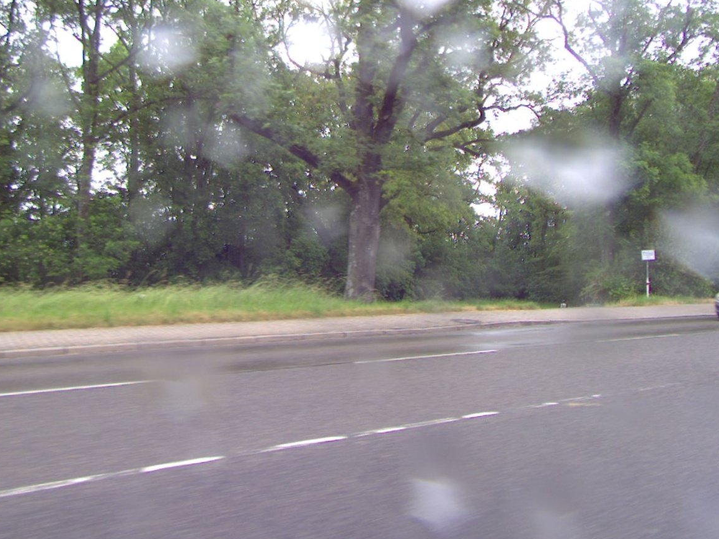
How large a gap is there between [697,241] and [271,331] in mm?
24469

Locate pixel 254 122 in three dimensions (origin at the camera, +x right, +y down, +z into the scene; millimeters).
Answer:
(-3389, -4513, 19156)

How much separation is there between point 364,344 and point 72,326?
5751 mm

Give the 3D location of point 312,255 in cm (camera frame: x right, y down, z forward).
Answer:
(-272, -75, 3399)

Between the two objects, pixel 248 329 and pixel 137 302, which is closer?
pixel 248 329

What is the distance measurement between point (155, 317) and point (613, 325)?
1099 centimetres

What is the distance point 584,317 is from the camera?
17939mm

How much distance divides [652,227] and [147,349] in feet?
82.8

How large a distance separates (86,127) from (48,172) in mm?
12805

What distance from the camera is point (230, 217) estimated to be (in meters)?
31.3

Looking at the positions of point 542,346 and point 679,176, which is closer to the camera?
point 542,346

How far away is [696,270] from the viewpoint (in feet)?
98.6

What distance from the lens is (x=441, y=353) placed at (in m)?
10.0

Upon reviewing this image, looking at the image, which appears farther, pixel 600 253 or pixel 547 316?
pixel 600 253

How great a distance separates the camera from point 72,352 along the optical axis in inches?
365

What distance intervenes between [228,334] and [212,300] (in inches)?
195

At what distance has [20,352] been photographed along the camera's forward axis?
907 centimetres

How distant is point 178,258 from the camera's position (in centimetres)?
3243

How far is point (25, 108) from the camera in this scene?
39.1 m

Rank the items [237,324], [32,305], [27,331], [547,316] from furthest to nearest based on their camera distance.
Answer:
1. [547,316]
2. [32,305]
3. [237,324]
4. [27,331]

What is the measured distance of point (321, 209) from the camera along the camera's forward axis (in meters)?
40.9

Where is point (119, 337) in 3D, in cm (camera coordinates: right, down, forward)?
(-428, 118, 1046)

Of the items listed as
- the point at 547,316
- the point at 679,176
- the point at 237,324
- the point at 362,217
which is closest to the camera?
the point at 237,324
